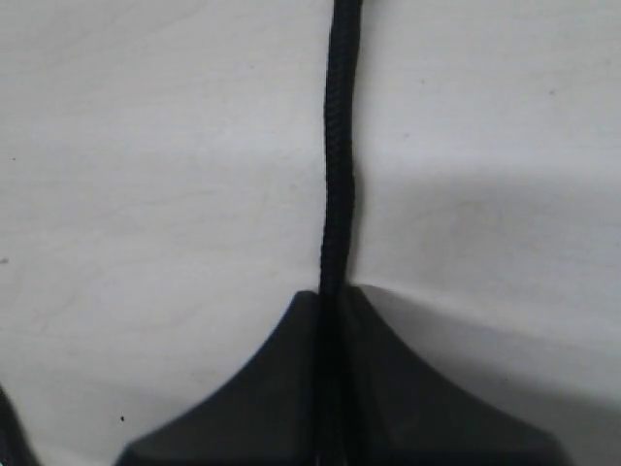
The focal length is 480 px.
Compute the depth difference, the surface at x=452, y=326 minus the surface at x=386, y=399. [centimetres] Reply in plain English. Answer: The surface at x=452, y=326 is farther by 5.2cm.
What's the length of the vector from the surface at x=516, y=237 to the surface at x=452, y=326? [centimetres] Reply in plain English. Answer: I get 2.7cm.
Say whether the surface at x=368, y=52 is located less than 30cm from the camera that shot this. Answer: yes
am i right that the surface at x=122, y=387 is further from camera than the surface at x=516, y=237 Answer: yes
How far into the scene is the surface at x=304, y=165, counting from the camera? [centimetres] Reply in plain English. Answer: 13.1cm.
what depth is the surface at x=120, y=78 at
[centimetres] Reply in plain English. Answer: 14.8cm or so.
